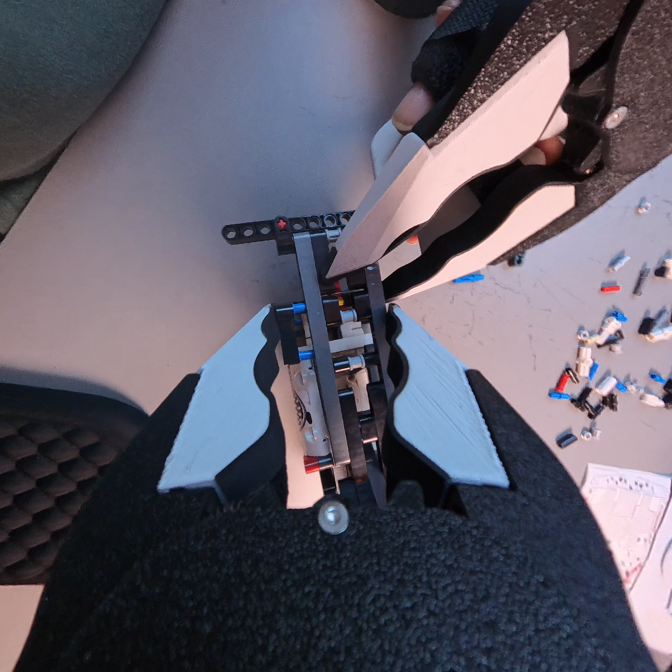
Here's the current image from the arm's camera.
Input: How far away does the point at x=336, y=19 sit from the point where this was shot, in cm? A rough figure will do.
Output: 18 cm
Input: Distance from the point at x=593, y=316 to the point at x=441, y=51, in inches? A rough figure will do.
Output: 10 in
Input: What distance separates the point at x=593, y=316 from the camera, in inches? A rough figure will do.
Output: 10 in
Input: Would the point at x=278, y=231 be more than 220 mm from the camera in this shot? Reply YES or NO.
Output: NO
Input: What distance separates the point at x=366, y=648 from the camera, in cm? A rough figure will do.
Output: 4 cm
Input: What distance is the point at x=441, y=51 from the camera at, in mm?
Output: 97 mm
